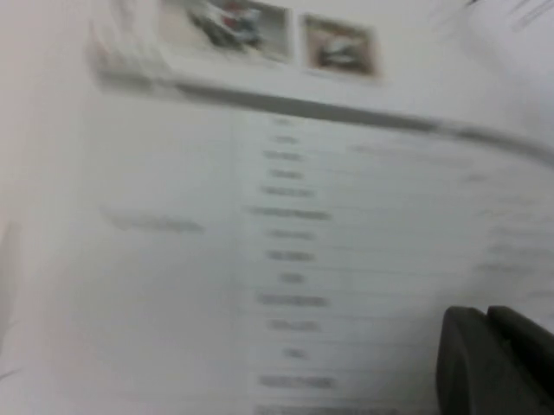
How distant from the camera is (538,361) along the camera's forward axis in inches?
3.47

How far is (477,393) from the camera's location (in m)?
0.08

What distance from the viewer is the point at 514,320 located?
103 millimetres

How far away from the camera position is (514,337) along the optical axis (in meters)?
0.10

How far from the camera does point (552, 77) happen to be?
26.8cm

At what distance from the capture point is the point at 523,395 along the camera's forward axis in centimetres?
7.7

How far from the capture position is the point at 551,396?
7.9 centimetres
